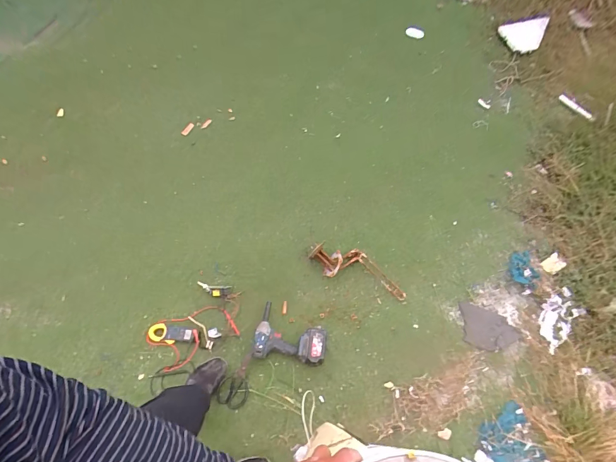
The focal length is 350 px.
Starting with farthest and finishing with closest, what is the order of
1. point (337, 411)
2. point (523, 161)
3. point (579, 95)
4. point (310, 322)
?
point (579, 95) → point (523, 161) → point (310, 322) → point (337, 411)

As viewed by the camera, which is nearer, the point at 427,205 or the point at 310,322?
the point at 310,322

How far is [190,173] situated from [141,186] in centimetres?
29.8

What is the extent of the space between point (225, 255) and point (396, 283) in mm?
740

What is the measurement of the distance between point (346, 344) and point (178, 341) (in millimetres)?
638

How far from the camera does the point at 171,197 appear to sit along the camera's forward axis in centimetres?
173.8

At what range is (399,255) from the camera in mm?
1560

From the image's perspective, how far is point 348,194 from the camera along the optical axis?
5.453 feet

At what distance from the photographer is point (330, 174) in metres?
1.761

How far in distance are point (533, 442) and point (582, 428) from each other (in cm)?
16.8

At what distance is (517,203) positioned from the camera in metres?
1.694

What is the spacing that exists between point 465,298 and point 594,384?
0.529 m

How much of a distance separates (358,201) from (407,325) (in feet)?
1.979

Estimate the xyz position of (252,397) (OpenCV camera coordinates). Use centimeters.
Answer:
(-19.7, 58.6, 123.7)

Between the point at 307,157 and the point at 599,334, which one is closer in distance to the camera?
the point at 599,334

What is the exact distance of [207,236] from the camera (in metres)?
1.583

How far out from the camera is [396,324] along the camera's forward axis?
1.387 m

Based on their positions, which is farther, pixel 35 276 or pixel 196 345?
pixel 35 276

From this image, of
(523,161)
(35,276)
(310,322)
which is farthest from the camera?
(523,161)

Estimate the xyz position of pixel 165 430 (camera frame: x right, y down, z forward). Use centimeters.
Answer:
(-14.1, 19.7, 34.7)

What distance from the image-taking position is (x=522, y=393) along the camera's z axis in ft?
4.252

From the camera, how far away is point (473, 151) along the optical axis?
6.060ft

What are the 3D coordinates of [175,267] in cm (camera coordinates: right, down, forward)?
(-57.3, 16.0, 152.1)
